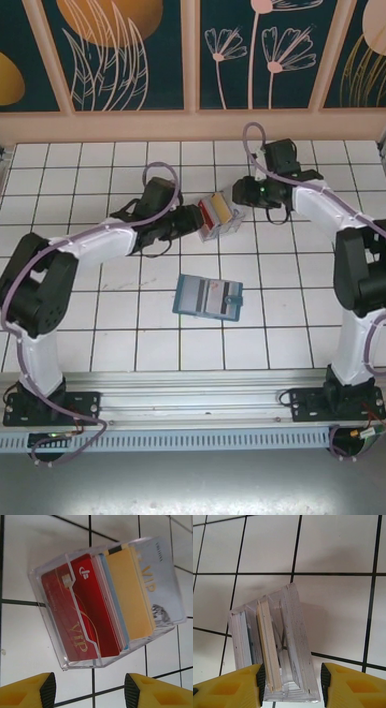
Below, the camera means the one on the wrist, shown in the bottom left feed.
Operator: What left-right and up-down translation of the end effector aligns it with the red card at (80, 609), leaving depth alone?
Robot: 0.8 centimetres left, then 1.4 centimetres up
Operator: If the hand keeps moving straight where it points, how far until the fingertips are level with the red card at (80, 609)?
Robot: 6.6 centimetres
Operator: From the wrist camera view, how far is the box at (63, 661) from the fingertips?
Robot: 8.6 centimetres
